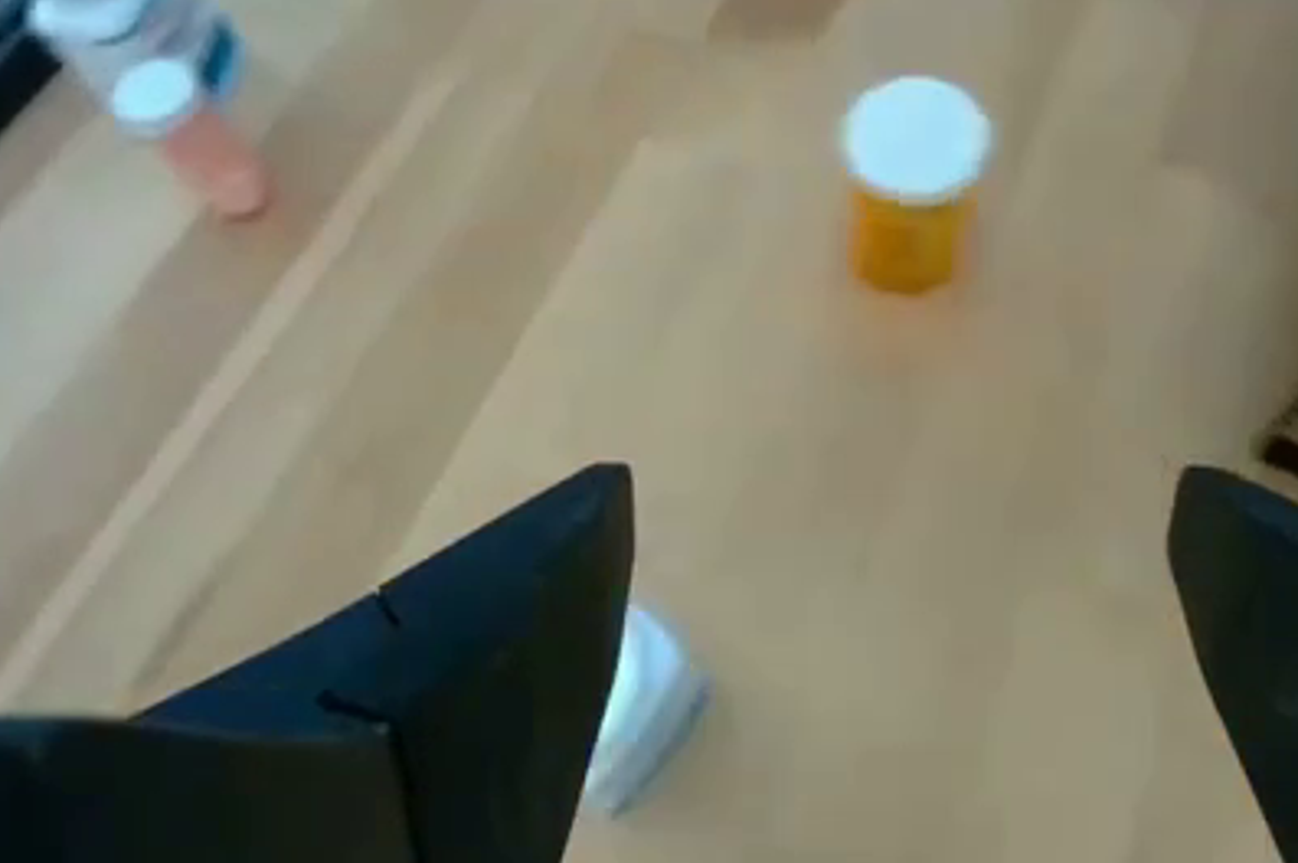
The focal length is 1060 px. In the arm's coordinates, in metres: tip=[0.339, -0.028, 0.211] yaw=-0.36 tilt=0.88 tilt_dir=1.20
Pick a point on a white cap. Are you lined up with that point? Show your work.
White cap: at (913, 138)
Where the gripper would land if lowered straight down: (828, 811)
Error right in the image ≈ 0.024 m
Error up in the image ≈ 0.180 m
Image right, in the arm's axes = (cos(yaw), sin(yaw)) = (cos(-0.36), sin(-0.36)) = (0.936, -0.352)
Image up, in the arm's axes = (-sin(yaw), cos(yaw)) = (0.352, 0.936)
Move = error right × image right + error up × image up = 0.024 × (0.936, -0.352) + 0.180 × (0.352, 0.936) = (0.086, 0.160) m
Target = tip + move = (0.339, -0.028) + (0.086, 0.160) = (0.425, 0.132) m
Length of the move = √(0.086² + 0.160²) = 0.182 m
Lined up (within 0.02 m)? 0.182 ≥ 0.02, so no
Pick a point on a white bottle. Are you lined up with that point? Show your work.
White bottle: at (122, 11)
Where the gripper would land if lowered straight down: (828, 811)
Error right in the image ≈ -0.246 m
Error up in the image ≈ 0.245 m
Image right, in the arm's axes = (cos(yaw), sin(yaw)) = (cos(-0.36), sin(-0.36)) = (0.936, -0.352)
Image up, in the arm's axes = (-sin(yaw), cos(yaw)) = (0.352, 0.936)
Move = error right × image right + error up × image up = -0.246 × (0.936, -0.352) + 0.245 × (0.352, 0.936) = (-0.144, 0.316) m
Target = tip + move = (0.339, -0.028) + (-0.144, 0.316) = (0.195, 0.288) m
Length of the move = √((-0.144)² + 0.316²) = 0.347 m
Lined up (within 0.02 m)? 0.347 ≥ 0.02, so no
